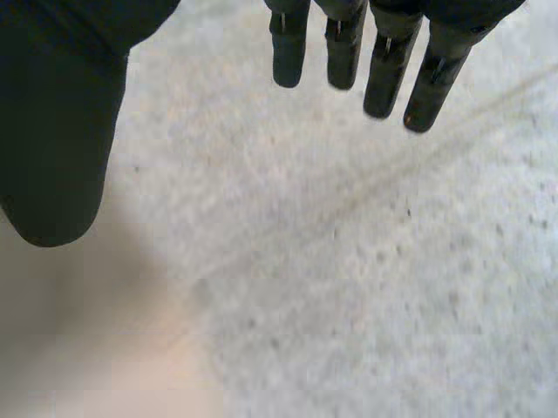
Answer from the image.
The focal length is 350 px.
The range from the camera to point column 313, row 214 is 51.2 cm.
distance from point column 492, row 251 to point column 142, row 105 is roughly 60.6 cm
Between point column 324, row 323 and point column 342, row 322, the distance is 2.3 cm.
